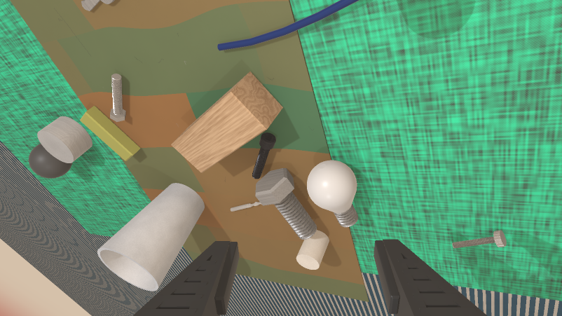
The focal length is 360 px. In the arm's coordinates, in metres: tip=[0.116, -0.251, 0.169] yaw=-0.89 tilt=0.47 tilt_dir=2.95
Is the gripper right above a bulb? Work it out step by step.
Bulb: pixel (334, 190)
Where the gripper would land: (400, 35)
Offset right in the picture ≈ -0.023 m
Offset up in the picture ≈ -0.102 m
Picture right, in the arm's axes = (cos(yaw), sin(yaw)) = (cos(-0.89), sin(-0.89)) = (0.629, -0.777)
Picture up, in the arm's axes = (-sin(yaw), cos(yaw)) = (0.777, 0.629)
Move = offset right × picture right + offset up × picture up = -0.023 × (0.629, -0.777) + (-0.102) × (0.777, 0.629) = (-0.094, -0.046) m
Target = tip + move = (0.116, -0.251) + (-0.094, -0.046) = (0.022, -0.297) m
Distance to move = √((-0.094)² + (-0.046)²) = 0.105 m
Lined up (within 0.02 m)? 0.105 ≥ 0.02, so no
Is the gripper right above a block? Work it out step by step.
Block: pixel (228, 123)
Where the gripper would land: (400, 35)
Offset right in the picture ≈ -0.105 m
Offset up in the picture ≈ -0.066 m
Picture right, in the arm's axes = (cos(yaw), sin(yaw)) = (cos(-0.89), sin(-0.89)) = (0.629, -0.777)
Picture up, in the arm's axes = (-sin(yaw), cos(yaw)) = (0.777, 0.629)
Move = offset right × picture right + offset up × picture up = -0.105 × (0.629, -0.777) + (-0.066) × (0.777, 0.629) = (-0.117, 0.040) m
Target = tip + move = (0.116, -0.251) + (-0.117, 0.040) = (-0.001, -0.211) m
Distance to move = √((-0.117)² + 0.040²) = 0.124 m
Lined up (within 0.02 m)? 0.124 ≥ 0.02, so no
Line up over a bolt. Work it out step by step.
Bolt: pixel (263, 153)
Where the gripper would land: (400, 35)
Offset right in the picture ≈ -0.091 m
Offset up in the picture ≈ -0.106 m
Picture right, in the arm's axes = (cos(yaw), sin(yaw)) = (cos(-0.89), sin(-0.89)) = (0.629, -0.777)
Picture up, in the arm's axes = (-sin(yaw), cos(yaw)) = (0.777, 0.629)
Move = offset right × picture right + offset up × picture up = -0.091 × (0.629, -0.777) + (-0.106) × (0.777, 0.629) = (-0.140, 0.004) m
Target = tip + move = (0.116, -0.251) + (-0.140, 0.004) = (-0.024, -0.247) m
Distance to move = √((-0.140)² + 0.004²) = 0.140 m
Lined up before moving (within 0.02 m)? 0.140 ≥ 0.02, so no
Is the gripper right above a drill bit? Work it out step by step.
Drill bit: pixel (244, 206)
Where the gripper would land: (400, 35)
Offset right in the picture ≈ -0.123 m
Offset up in the picture ≈ -0.192 m
Picture right, in the arm's axes = (cos(yaw), sin(yaw)) = (cos(-0.89), sin(-0.89)) = (0.629, -0.777)
Picture up, in the arm's axes = (-sin(yaw), cos(yaw)) = (0.777, 0.629)
Move = offset right × picture right + offset up × picture up = -0.123 × (0.629, -0.777) + (-0.192) × (0.777, 0.629) = (-0.227, -0.025) m
Target = tip + move = (0.116, -0.251) + (-0.227, -0.025) = (-0.111, -0.276) m
Distance to move = √((-0.227)² + (-0.025)²) = 0.228 m
Lined up (within 0.02 m)? 0.228 ≥ 0.02, so no
